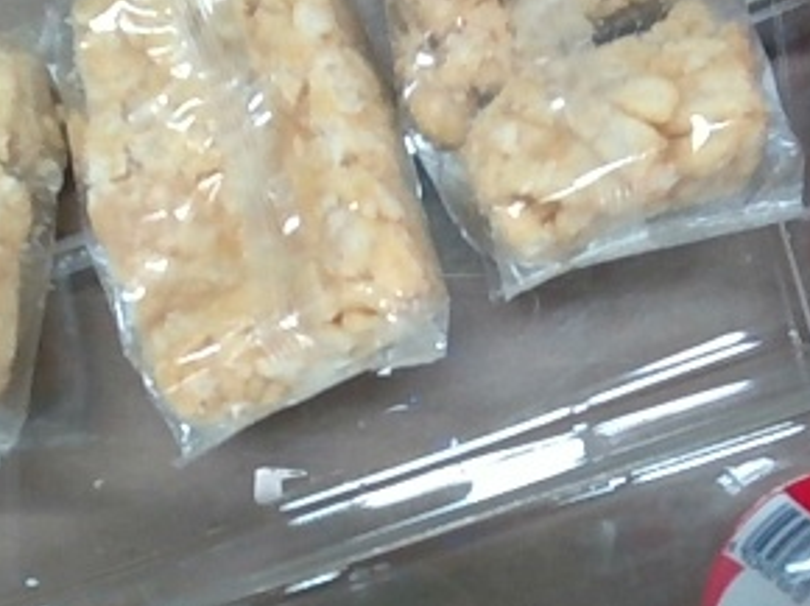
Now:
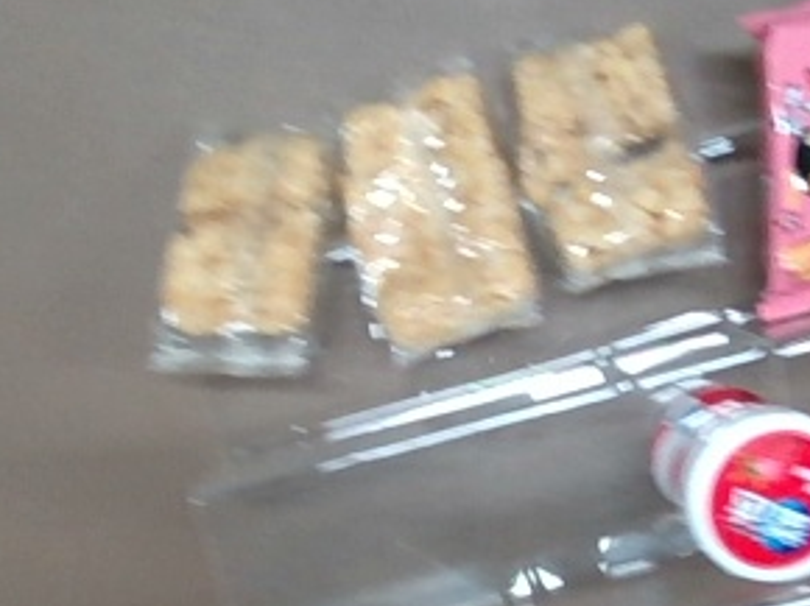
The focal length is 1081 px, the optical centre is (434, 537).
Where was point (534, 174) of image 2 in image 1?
[425, 78]
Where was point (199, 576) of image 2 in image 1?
out of view
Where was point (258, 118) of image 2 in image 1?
out of view
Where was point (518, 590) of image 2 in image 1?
out of view
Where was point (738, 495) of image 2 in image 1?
out of view
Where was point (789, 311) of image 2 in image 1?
out of view
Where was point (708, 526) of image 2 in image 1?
out of view
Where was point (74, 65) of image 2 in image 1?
out of view
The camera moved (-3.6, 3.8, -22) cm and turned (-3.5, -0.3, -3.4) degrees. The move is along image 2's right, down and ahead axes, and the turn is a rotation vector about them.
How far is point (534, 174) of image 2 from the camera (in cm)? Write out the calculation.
Same point in image 1: (425, 78)
Lens distortion: small
Without the rotation = (425, 78) rotated by (3.5, 0.3, 3.4) degrees = (460, -2)
Shift in y = -2 - 174 = -176 px
Pixels from centre = -2 - 537 = -539 px
Depth = (focal length * move down - pixels from centre * move ahead) / shift = (1081 * 3.8 - (-539) * (-22)) / (-176) = (4107.8 - 11858) / (-176) = -7750.2 / (-176) = 44.0 cm
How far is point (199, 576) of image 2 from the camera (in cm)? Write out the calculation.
Same point in image 1: out of view, so can't triangulate
Estimated depth ≈ 52.6 cm
